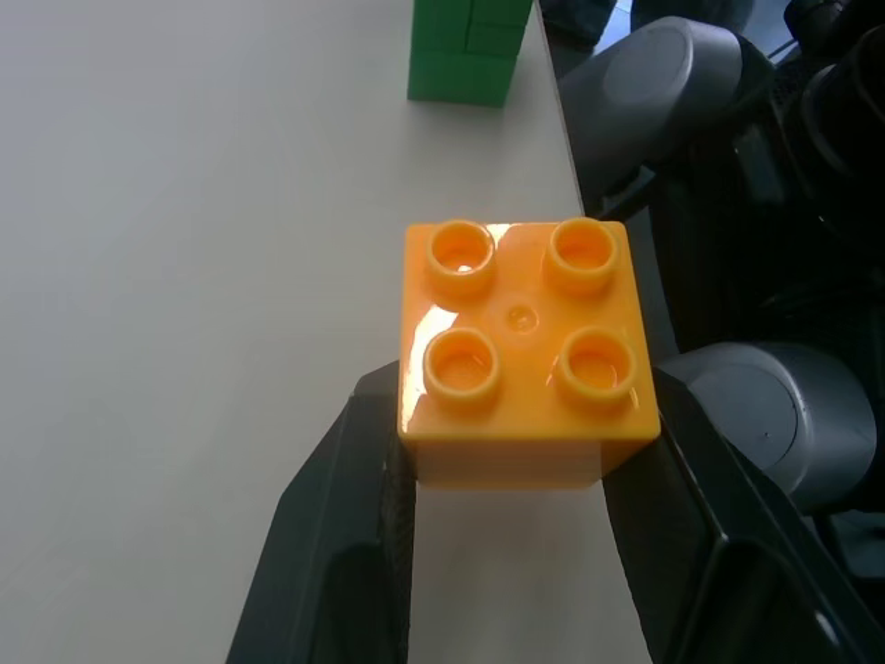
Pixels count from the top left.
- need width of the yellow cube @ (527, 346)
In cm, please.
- ~3 centimetres
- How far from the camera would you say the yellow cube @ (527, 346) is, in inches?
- ~3 inches
